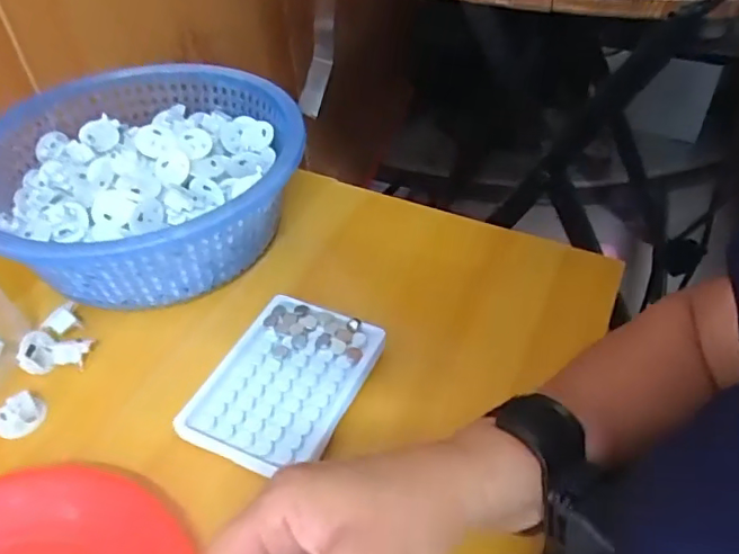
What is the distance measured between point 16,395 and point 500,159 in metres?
1.073

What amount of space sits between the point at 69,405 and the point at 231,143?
0.267 metres

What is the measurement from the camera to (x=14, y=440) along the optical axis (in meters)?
0.458

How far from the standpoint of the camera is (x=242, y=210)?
47.3cm

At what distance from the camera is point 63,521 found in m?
0.400

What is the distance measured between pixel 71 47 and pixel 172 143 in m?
0.258

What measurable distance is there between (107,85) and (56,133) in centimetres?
7.0

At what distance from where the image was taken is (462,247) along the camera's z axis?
1.901 ft

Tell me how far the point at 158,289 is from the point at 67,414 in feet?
0.356

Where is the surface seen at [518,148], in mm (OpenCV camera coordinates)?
(318, -275, 1297)

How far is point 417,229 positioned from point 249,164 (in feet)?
0.551

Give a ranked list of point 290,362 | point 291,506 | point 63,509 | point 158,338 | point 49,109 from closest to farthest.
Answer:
point 291,506 < point 63,509 < point 290,362 < point 158,338 < point 49,109

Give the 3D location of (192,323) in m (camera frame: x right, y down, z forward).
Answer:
(-0.150, 0.038, 0.543)

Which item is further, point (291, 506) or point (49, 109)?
point (49, 109)

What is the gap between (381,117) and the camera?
1.323m

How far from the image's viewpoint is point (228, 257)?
0.522m

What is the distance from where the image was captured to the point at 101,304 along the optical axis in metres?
0.524

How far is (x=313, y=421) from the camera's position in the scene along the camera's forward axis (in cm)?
43.1

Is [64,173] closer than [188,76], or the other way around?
[64,173]

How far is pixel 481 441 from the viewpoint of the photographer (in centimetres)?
30.0

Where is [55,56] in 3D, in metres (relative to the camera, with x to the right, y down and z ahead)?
(-0.340, -0.241, 0.682)

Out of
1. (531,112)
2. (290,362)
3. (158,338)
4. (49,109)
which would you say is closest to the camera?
(290,362)
